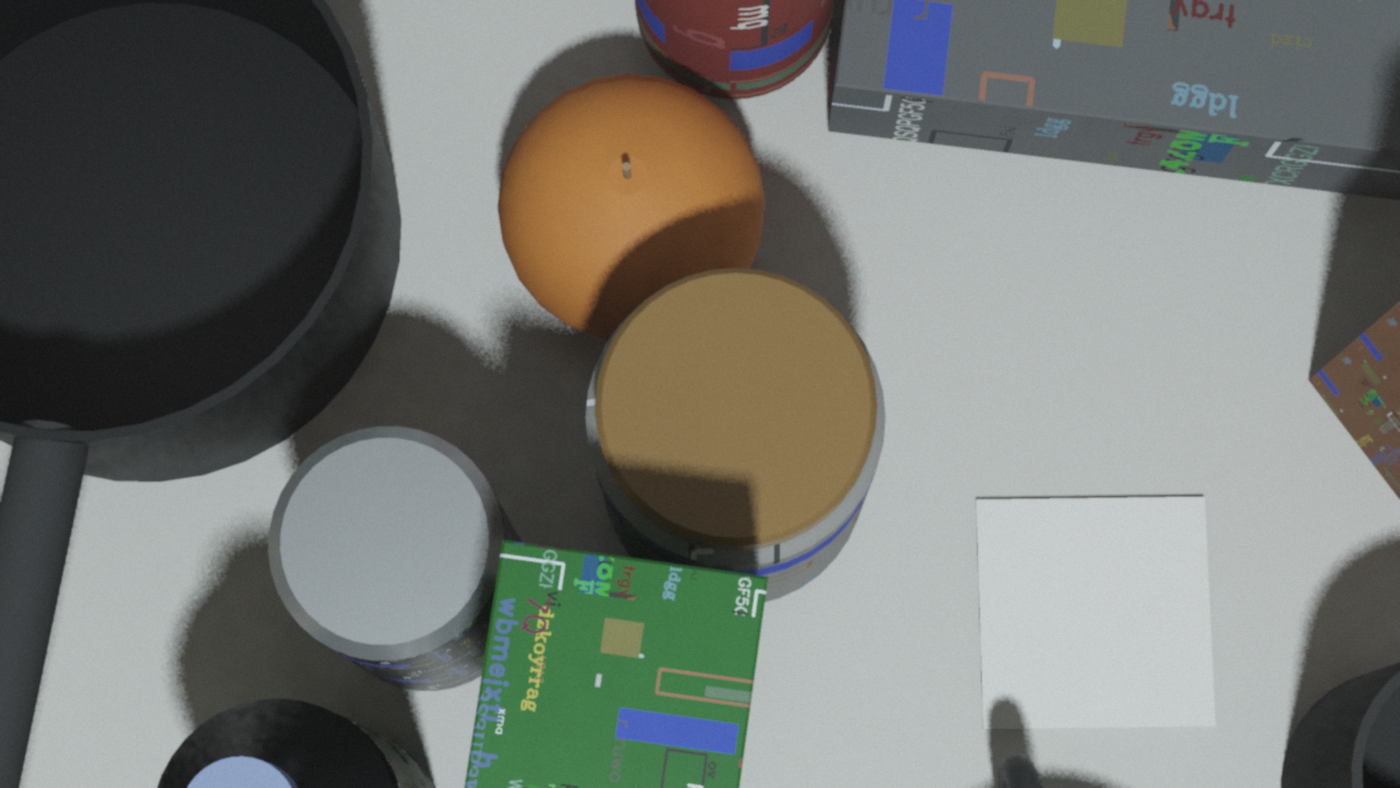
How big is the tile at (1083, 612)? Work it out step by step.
True size ≈ 7.4 cm
Opposite edges: (979, 615), (1209, 610)
Apparent size = √((1209 − 979)² + (615 − 610)²) = 230 px
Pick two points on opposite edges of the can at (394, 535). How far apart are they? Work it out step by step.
True size ≈ 6.7 cm
Opposite edges: (356, 664), (425, 432)
Apparent size = √((425 − 356)² + (664 − 432)²) = 242 px
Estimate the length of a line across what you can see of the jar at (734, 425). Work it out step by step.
True size ≈ 8.4 cm
Opposite edges: (592, 379), (874, 471)
Apparent size = √((874 − 592)² + (471 − 379)²) = 297 px
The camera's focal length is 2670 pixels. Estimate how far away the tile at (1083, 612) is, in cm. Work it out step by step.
Depth = focal length × true size ÷ apparent size = 2670 × 7.4 ÷ 230 = 85.9 cm
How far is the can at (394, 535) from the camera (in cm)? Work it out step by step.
Depth = focal length × true size ÷ apparent size = 2670 × 6.7 ÷ 242 = 73.9 cm
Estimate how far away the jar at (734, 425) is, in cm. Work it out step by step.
Depth = focal length × true size ÷ apparent size = 2670 × 8.4 ÷ 297 = 75.5 cm
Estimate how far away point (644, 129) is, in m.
0.810
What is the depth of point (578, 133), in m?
0.812
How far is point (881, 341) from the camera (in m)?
0.875
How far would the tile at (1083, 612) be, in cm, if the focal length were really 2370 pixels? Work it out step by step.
Depth = focal length × true size ÷ apparent size = 2370 × 7.4 ÷ 230 = 76.3 cm
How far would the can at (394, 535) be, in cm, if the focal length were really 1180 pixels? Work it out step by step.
Depth = focal length × true size ÷ apparent size = 1180 × 6.7 ÷ 242 = 32.7 cm
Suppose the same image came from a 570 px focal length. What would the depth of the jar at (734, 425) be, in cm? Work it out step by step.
Depth = focal length × true size ÷ apparent size = 570 × 8.4 ÷ 297 = 16.1 cm
